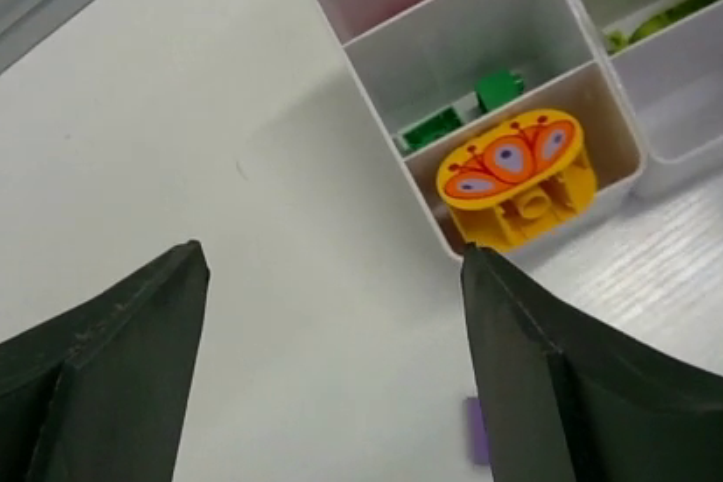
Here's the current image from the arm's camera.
**What width must the gripper clear to close on the yellow lego?**
6.1 cm

**Give the depth of the yellow lego relative to the camera.**
27.3 cm

